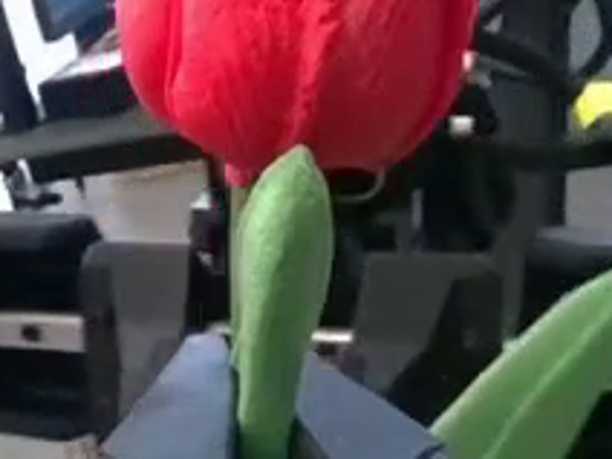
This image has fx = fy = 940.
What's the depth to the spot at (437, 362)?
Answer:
20.7 centimetres.
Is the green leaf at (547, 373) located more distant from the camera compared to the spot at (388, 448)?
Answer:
Yep.
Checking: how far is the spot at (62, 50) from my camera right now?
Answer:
110.2 centimetres.
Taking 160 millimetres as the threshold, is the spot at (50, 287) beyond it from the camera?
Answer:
Yep.
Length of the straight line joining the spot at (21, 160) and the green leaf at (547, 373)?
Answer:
102.0 centimetres.
